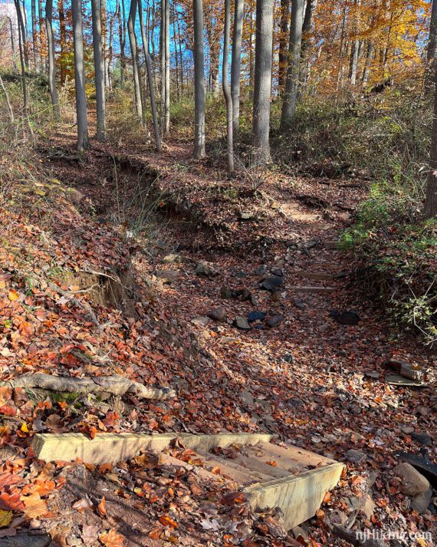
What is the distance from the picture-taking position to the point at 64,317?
157 inches

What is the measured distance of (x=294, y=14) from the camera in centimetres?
1448

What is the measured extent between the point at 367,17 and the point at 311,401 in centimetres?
1905

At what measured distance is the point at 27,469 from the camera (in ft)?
6.68

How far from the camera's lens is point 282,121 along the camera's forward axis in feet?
48.7

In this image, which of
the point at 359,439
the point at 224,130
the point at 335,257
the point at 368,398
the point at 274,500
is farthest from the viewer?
the point at 224,130

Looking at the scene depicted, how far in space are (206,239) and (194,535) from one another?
9.32m

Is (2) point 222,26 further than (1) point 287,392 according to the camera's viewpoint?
Yes

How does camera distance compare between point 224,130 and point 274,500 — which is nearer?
point 274,500

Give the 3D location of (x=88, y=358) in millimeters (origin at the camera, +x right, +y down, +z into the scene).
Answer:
(-1125, 737, 3428)

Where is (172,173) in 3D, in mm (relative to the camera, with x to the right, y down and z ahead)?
(-1562, -3357, 13336)

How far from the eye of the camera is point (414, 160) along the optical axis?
414 inches

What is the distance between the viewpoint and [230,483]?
97.2 inches

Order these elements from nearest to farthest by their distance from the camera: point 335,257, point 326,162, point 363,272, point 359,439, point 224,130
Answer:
1. point 359,439
2. point 363,272
3. point 335,257
4. point 326,162
5. point 224,130

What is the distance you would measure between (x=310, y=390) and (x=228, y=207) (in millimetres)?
6608

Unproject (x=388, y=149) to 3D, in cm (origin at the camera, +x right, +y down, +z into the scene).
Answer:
(521, -381, 1215)

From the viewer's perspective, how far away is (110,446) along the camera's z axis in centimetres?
239

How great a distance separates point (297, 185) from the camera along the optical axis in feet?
40.7

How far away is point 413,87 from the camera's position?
12.4 metres

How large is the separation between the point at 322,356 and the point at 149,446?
438cm

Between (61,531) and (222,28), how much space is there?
30.6 m

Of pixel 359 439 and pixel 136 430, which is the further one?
pixel 359 439

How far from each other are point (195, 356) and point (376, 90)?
13.7 m
